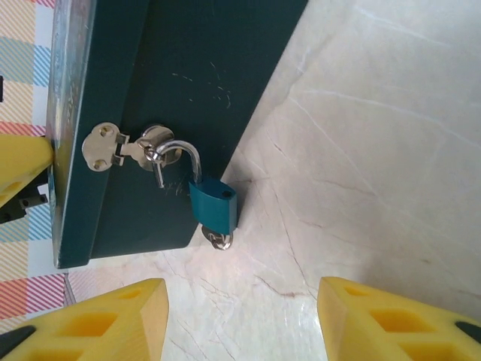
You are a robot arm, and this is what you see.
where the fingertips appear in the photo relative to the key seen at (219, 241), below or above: below
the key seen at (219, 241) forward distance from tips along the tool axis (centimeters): 5.9
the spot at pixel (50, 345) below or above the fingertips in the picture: below
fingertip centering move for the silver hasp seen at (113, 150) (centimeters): left 5.1, up 3.2
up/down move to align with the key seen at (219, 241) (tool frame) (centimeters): down 2.5
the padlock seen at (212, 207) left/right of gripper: left
